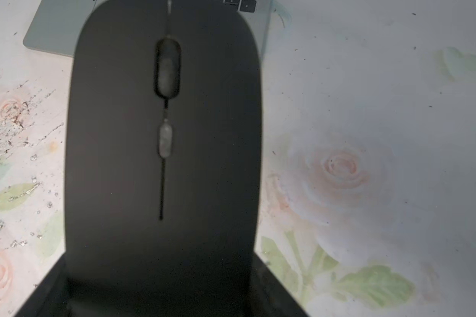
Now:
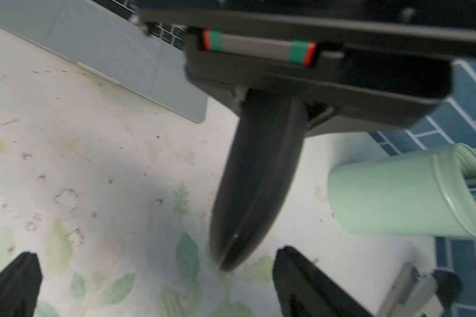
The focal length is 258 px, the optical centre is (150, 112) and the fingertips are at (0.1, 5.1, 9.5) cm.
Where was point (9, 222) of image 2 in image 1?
[59, 206]
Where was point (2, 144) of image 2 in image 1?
[53, 145]
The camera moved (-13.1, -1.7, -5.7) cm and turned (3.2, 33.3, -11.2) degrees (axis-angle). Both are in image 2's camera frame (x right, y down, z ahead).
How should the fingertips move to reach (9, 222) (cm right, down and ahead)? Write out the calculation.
Same point in image 1: (59, 206)
Lens distortion: small
With the camera's turn undone = (59, 206) rotated by (-3.2, -33.3, 11.2) degrees = (-234, 233)
Disparity in x = -234 - 9 = -243 px
Pixels from centre = -234 - 150 = -384 px
Depth = (focal length * move right - pixels from centre * move ahead) / disparity = (258 * (-13.1) - (-384) * (-5.7)) / (-243) = (-3379.8 - 2188.8) / (-243) = -5568.6 / (-243) = 22.9 cm
Right of the camera ~ -12.6 cm
Down from the camera ~ 9.1 cm
From the fingertips = (right, down, depth) - fingertips = (-12.6, 9.1, 22.9) - (0.1, 5.1, 9.5) = (-12.7, 4.0, 13.4) cm
Would closing now pinch that exact spot? no
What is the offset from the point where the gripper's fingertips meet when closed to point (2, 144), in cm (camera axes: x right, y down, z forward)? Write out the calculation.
Same point in image 1: (53, 145)
Lens distortion: small
With the camera's turn undone = (53, 145) rotated by (-3.2, -33.3, 11.2) degrees = (-217, 132)
Disparity in x = -217 - 2 = -219 px
Pixels from centre = -217 - 150 = -367 px
Depth = (focal length * move right - pixels from centre * move ahead) / disparity = (258 * (-13.1) - (-367) * (-5.7)) / (-219) = (-3379.8 - 2091.9) / (-219) = -5471.7 / (-219) = 25.0 cm
Right of the camera ~ -14.4 cm
Down from the camera ~ 2.9 cm
From the fingertips = (right, down, depth) - fingertips = (-14.4, 2.9, 25.0) - (0.1, 5.1, 9.5) = (-14.5, -2.2, 15.5) cm
Would closing now pinch that exact spot? no
